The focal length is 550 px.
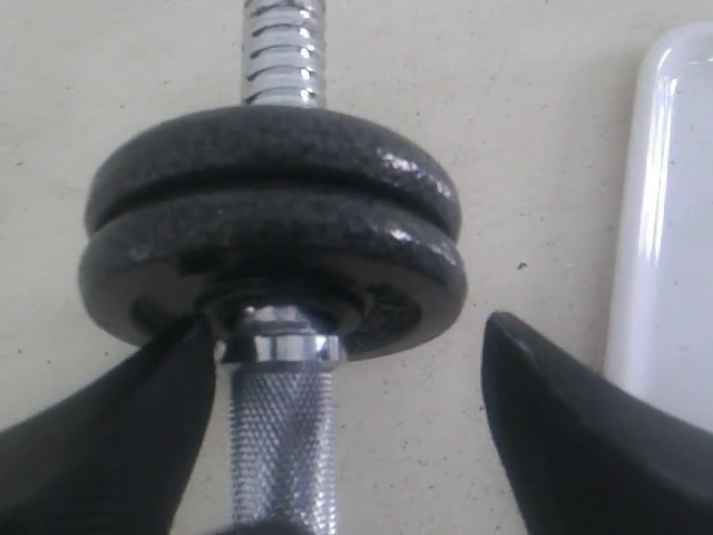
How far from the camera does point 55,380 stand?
0.593 ft

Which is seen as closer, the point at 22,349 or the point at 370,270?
the point at 370,270

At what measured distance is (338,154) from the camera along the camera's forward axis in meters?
0.10

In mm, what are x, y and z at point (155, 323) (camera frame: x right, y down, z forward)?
(-45, 18, 124)

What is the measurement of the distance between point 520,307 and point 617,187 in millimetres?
62

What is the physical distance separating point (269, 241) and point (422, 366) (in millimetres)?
109

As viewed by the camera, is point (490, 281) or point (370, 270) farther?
point (490, 281)

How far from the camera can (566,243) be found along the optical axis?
0.664 feet

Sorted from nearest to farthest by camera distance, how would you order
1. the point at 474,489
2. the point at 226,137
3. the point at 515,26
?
1. the point at 226,137
2. the point at 474,489
3. the point at 515,26

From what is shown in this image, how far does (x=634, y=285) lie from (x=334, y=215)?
147 millimetres

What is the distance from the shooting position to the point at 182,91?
216 millimetres

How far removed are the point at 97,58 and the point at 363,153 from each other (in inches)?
6.57

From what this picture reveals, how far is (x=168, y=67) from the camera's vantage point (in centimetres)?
21.9

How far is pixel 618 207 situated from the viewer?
0.21 meters

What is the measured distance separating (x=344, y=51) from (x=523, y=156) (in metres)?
0.08

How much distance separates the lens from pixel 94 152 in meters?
0.21

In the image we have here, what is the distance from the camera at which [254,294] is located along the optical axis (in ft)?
0.36

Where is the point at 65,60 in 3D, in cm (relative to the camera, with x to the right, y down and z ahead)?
(-11.4, -7.2, 21.8)

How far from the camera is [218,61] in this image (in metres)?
0.22

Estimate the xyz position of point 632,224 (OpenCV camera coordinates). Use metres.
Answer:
(0.103, -0.007, 0.205)

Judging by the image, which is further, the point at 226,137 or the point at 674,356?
the point at 674,356

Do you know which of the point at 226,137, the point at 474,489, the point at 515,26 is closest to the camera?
the point at 226,137

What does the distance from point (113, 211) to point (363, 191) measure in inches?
1.89
